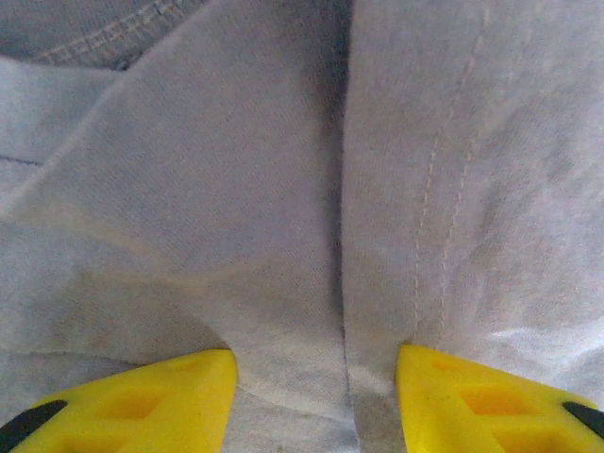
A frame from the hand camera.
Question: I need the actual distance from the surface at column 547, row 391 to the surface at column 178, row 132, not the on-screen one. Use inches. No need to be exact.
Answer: 3

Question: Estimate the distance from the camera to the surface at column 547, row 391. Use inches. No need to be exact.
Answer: 3

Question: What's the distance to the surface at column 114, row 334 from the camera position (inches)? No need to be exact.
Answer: 3

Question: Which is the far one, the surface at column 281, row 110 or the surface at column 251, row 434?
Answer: surface at column 251, row 434

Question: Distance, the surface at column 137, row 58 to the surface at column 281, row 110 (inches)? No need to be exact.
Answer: 1

